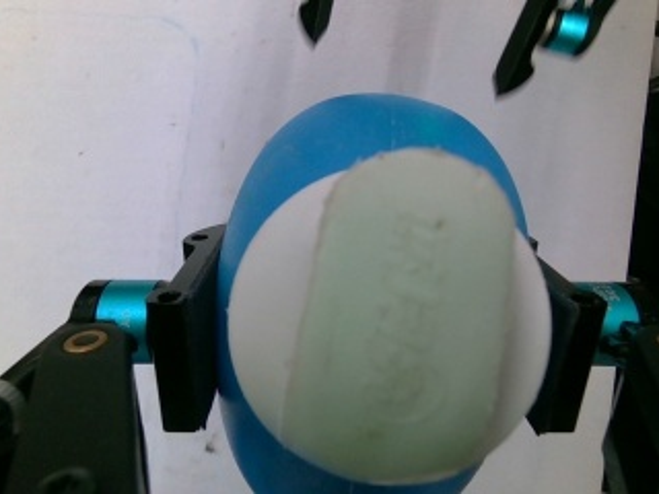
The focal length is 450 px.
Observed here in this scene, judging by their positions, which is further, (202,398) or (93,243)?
(93,243)

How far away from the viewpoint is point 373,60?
1.002 feet

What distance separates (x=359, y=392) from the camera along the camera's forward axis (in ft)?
0.196

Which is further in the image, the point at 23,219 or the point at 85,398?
the point at 23,219

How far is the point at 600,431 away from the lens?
294 millimetres

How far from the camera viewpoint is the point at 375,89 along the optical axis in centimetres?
30.5

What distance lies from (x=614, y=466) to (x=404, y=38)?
0.291 metres

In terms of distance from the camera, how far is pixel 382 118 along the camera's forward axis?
8.7 cm

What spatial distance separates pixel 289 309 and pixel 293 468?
1.27 inches

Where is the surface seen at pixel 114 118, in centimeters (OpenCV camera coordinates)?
(-15.4, -9.2, 31.4)

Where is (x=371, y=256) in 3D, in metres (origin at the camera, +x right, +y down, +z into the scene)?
(0.005, 0.001, 0.059)

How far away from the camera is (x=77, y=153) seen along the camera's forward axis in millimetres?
314

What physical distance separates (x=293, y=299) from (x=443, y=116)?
2.06 inches

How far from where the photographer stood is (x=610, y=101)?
297 mm

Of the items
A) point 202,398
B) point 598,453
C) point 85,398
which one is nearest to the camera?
point 85,398

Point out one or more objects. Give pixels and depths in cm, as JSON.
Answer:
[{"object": "white cap", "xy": [384, 330], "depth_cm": 5.9}]

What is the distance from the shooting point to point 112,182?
313 millimetres

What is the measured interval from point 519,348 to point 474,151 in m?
0.041
